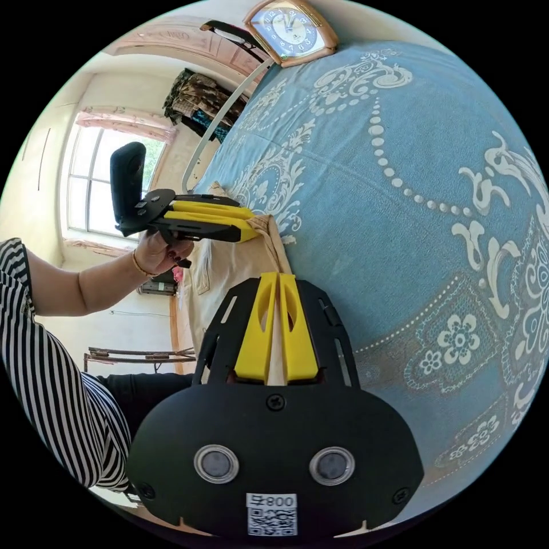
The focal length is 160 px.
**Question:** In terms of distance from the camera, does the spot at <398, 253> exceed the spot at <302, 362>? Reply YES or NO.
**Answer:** YES.

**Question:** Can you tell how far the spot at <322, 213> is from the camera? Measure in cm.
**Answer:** 17.2 centimeters.

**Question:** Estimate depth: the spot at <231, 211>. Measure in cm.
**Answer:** 18.1 centimeters.

